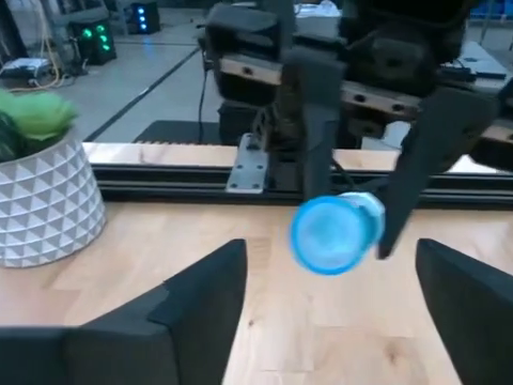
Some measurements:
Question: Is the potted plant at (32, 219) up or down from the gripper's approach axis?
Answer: down

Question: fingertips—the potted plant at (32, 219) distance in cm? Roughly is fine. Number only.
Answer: 37

